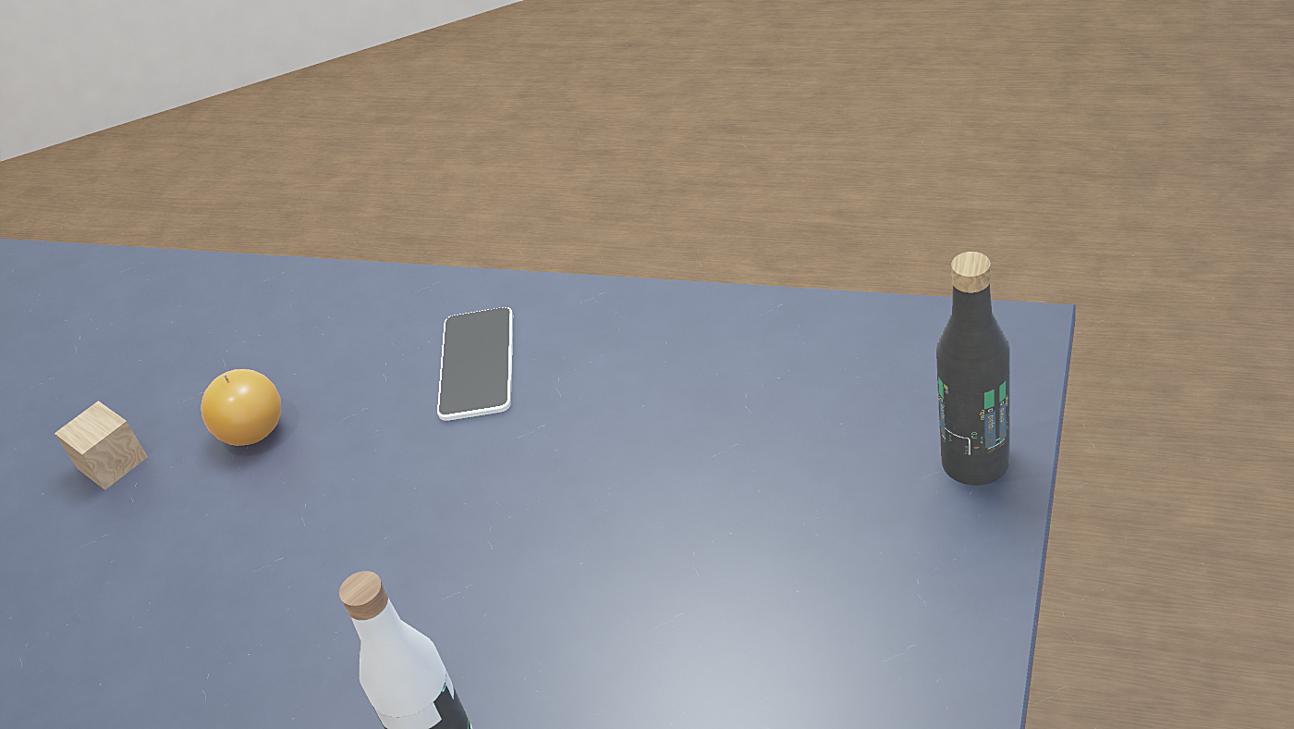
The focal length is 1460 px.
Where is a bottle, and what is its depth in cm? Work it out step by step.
Location: (973, 379)
Edge pixels: (937, 368), (1009, 368)
Size in the image = 1009 − 937 = 72 px
True size ≈ 5.8 cm
Depth = focal length × true size ÷ size in the image = 1460 × 5.8 ÷ 72 = 117.6 cm
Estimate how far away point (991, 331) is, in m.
1.183
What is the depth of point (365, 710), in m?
1.225
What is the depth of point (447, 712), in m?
1.100
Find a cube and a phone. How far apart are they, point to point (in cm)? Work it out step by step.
Cube: pixel (101, 445), depth ≈ 145.2 cm
Phone: pixel (476, 364), depth ≈ 150.5 cm
Difference across the image ≈ 37.6 cm
Depth difference = 150.5 − 145.2 = 5.3 cm
Total distance = √(difference across the image² + depth difference²) = √(37.6² + 5.3²) = 38.0 cm
